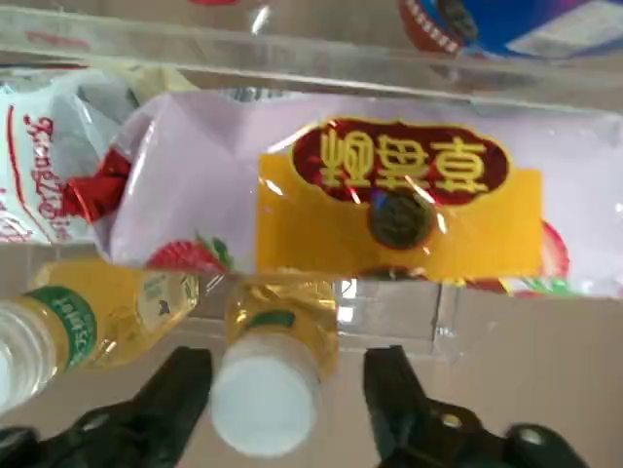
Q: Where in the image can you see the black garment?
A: can't see any black garment
